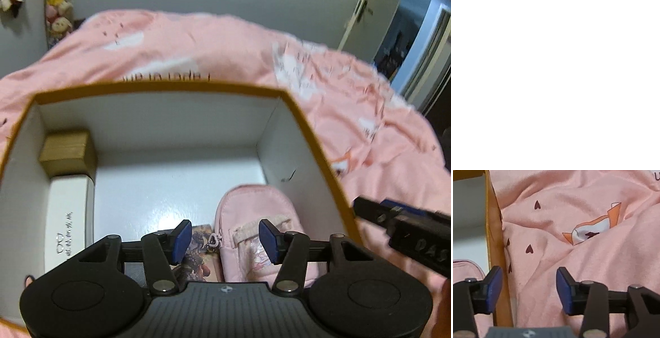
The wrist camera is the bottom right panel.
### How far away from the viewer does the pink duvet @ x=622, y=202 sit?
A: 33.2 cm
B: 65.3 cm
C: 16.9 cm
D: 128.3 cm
A

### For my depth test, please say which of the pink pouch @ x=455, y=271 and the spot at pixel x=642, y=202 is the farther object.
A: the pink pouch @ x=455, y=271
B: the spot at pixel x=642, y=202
B

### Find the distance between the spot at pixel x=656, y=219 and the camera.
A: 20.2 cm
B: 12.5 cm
A

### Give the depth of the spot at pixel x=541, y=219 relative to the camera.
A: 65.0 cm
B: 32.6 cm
B

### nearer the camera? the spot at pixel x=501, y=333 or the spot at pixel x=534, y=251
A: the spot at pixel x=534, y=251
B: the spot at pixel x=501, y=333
B

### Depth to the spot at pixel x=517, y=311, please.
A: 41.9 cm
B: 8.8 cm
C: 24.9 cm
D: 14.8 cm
C

